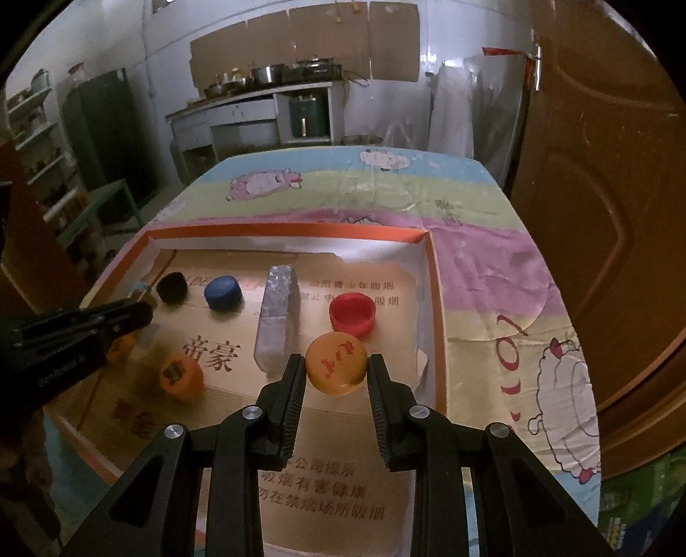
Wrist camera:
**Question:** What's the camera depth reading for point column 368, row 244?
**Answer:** Roughly 0.213 m.

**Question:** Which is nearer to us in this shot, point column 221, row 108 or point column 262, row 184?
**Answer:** Point column 262, row 184.

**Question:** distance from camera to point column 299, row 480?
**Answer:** Roughly 0.115 m.

